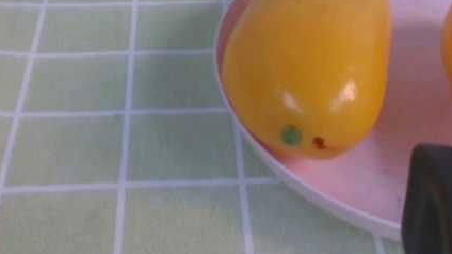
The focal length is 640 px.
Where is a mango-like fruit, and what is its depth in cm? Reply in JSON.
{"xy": [305, 67], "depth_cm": 22.7}
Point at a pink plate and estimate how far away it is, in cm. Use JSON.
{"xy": [359, 186], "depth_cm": 25.6}
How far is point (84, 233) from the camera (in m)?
0.242
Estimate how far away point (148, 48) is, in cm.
31.8
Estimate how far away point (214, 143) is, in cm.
27.3
